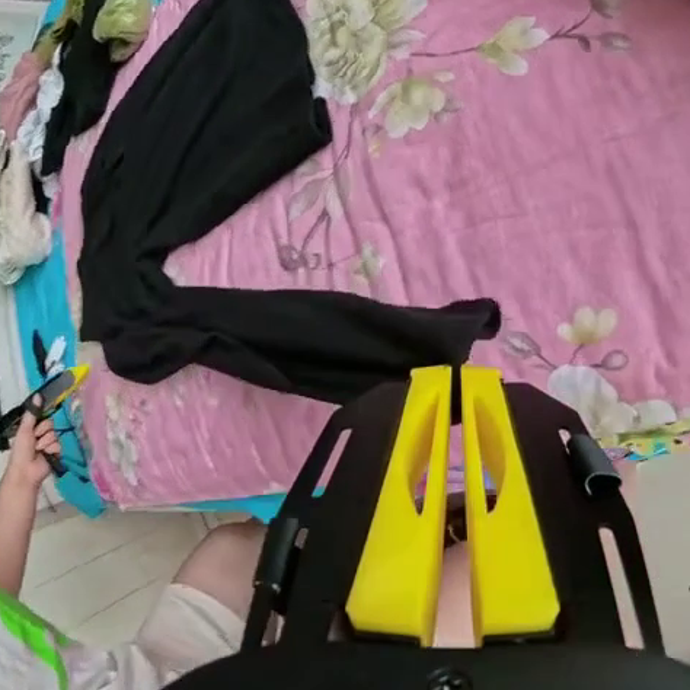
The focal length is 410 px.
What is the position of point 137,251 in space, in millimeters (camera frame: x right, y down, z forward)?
(-274, -121, 504)

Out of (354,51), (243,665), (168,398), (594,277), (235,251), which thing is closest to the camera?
(243,665)

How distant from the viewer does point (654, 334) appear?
19.9cm

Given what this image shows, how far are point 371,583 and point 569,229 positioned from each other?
0.777 feet

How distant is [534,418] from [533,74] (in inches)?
9.84

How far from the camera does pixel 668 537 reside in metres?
0.586

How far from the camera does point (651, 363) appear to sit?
203mm

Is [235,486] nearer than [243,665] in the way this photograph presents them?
No

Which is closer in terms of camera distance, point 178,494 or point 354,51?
point 354,51

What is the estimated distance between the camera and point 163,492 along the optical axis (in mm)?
590

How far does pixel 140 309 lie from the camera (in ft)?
1.641

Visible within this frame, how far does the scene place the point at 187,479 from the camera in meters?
0.536

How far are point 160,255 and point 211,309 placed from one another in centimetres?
14.3

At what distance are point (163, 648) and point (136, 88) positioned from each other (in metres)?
0.708

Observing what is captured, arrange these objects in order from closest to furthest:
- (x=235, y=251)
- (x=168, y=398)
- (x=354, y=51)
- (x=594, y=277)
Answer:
(x=594, y=277)
(x=354, y=51)
(x=235, y=251)
(x=168, y=398)

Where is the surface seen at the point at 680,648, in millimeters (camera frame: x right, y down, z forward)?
(735, 718, 557)

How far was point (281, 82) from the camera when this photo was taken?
0.351 metres

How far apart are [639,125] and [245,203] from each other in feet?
1.133

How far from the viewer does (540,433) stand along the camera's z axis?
83 mm

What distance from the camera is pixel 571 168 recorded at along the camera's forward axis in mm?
215

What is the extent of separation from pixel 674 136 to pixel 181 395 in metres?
0.548

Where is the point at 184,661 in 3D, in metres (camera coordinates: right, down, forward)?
(-0.195, 0.328, 0.351)
